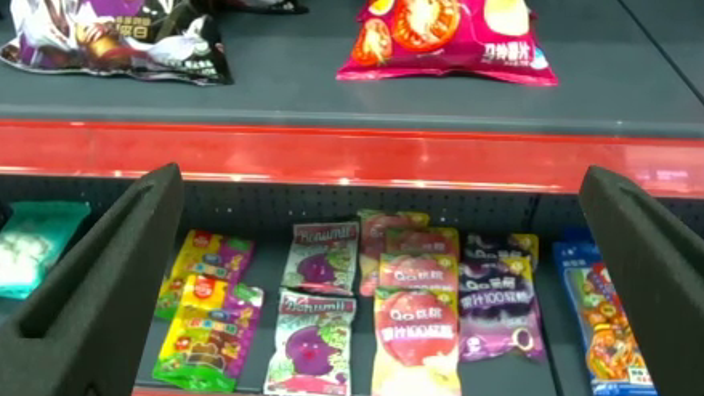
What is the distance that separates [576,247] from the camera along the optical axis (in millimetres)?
795

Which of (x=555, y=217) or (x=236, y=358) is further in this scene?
(x=555, y=217)

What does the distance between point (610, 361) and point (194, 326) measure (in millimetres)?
543

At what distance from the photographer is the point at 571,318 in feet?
2.413

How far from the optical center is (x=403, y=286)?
2.455 ft

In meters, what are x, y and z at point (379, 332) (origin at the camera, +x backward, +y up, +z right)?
(-0.705, -0.181, 0.037)

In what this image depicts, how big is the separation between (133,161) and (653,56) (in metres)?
0.437

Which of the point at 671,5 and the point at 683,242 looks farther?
the point at 671,5

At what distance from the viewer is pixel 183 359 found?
67.0 cm

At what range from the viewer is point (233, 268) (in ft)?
2.613

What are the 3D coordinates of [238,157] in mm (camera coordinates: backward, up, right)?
(-376, 29, -81)

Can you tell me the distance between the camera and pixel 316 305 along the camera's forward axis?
0.739 m

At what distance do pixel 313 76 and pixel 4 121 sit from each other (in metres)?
0.234

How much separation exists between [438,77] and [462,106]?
0.150ft

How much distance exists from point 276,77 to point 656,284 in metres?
0.364

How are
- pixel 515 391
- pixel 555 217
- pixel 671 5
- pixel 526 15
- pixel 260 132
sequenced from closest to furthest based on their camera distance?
pixel 260 132 < pixel 526 15 < pixel 671 5 < pixel 515 391 < pixel 555 217

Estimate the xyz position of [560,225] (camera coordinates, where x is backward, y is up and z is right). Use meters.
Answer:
(-0.832, -0.043, 0.329)

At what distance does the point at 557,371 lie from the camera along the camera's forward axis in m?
0.690

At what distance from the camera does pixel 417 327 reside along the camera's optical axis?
2.313ft

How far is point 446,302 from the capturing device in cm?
73.1

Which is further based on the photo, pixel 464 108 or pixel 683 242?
pixel 464 108

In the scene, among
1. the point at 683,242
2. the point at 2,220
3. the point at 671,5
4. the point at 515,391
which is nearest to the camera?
the point at 683,242

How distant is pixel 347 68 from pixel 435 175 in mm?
117
